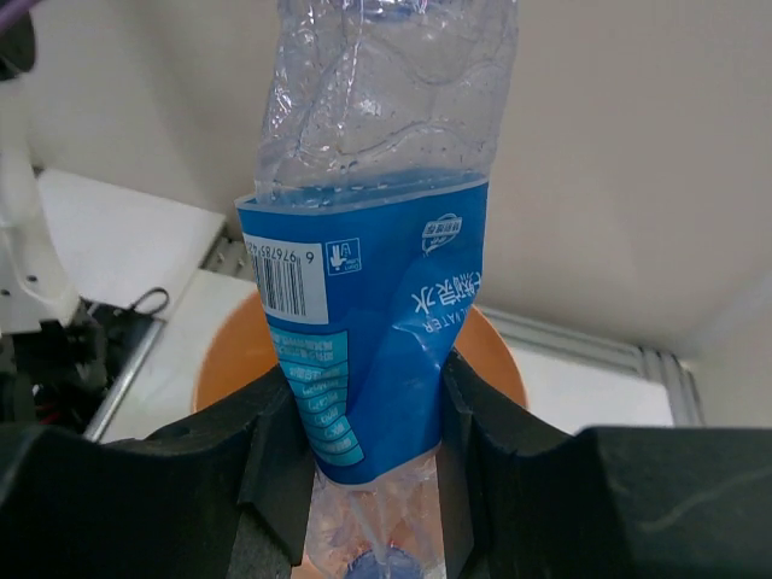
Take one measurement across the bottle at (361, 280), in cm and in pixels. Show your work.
Real size ≈ 5.4 cm
Edge pixels: (254, 265), (474, 296)
Size in pixels = √((474 − 254)² + (296 − 265)²) = 222 px
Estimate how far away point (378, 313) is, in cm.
10.6
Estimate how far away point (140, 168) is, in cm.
66.0
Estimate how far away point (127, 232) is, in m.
0.650
